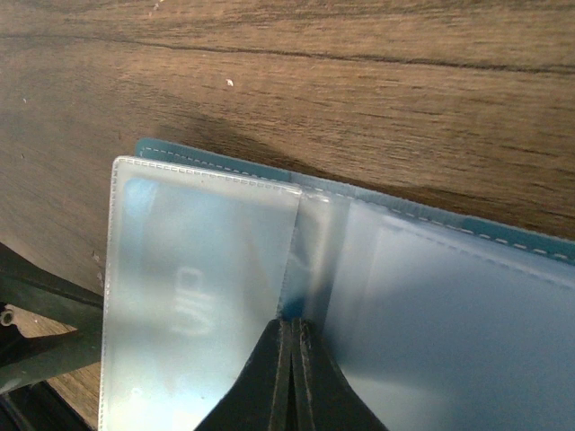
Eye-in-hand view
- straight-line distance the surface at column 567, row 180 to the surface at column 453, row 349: 3.8cm.
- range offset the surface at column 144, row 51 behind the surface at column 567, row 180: 5.9cm.
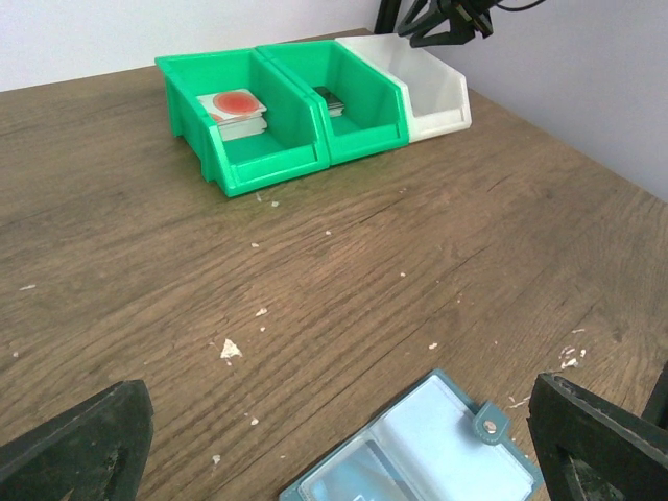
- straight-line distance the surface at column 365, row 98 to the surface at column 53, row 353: 42.9cm.
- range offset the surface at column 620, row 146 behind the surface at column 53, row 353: 34.9cm.
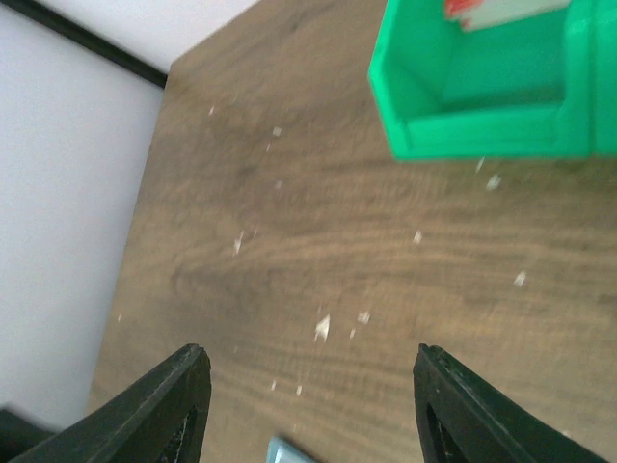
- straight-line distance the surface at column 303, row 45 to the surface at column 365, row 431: 40.9cm.
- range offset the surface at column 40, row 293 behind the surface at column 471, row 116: 41.6cm.
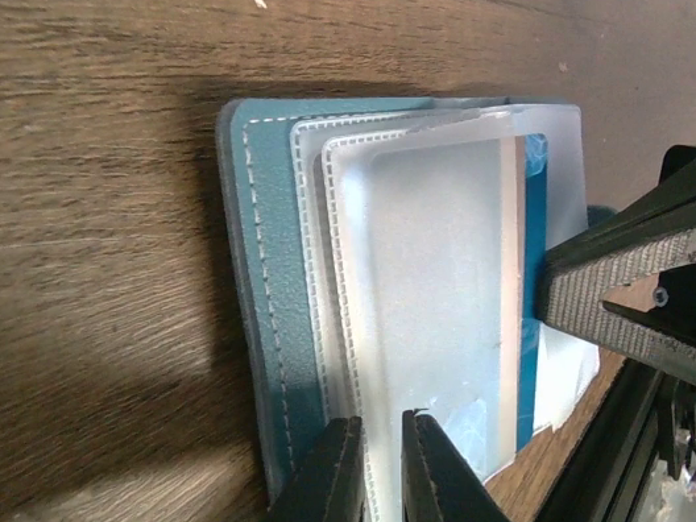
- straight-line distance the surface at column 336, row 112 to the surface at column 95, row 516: 7.2cm.
